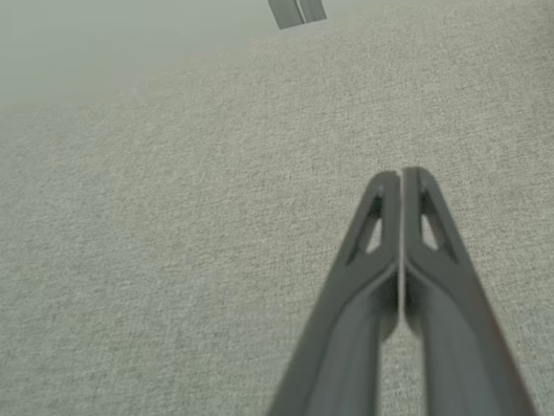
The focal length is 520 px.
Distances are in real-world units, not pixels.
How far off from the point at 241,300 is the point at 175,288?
1.41 inches

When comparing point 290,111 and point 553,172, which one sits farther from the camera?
point 290,111

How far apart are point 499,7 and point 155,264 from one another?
285 mm

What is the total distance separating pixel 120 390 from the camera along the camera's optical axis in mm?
230

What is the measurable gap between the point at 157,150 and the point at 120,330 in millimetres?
132

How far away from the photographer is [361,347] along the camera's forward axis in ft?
0.229

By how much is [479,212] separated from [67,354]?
0.189m

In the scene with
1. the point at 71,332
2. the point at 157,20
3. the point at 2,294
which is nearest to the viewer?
the point at 71,332

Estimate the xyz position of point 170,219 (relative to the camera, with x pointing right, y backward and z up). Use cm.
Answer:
(-5.4, -28.9, -0.5)

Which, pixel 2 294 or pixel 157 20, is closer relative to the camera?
pixel 2 294

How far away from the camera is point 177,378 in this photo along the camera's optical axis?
0.728 feet

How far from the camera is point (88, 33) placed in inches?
32.89

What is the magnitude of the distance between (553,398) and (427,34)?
0.261 m

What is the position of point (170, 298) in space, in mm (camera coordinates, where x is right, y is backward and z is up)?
(-46, -250, -39)

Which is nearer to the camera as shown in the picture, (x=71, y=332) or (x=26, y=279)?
(x=71, y=332)

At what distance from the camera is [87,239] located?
304 mm

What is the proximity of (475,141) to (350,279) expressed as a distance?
0.194 meters

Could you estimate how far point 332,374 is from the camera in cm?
6.6

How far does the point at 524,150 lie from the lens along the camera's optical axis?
0.230 m

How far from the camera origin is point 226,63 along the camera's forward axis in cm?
42.7

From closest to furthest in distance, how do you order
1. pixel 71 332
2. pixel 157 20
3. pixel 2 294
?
pixel 71 332
pixel 2 294
pixel 157 20

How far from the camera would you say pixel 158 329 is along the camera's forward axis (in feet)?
0.792

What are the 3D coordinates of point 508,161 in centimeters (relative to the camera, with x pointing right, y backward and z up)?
(10.8, -22.9, 2.1)
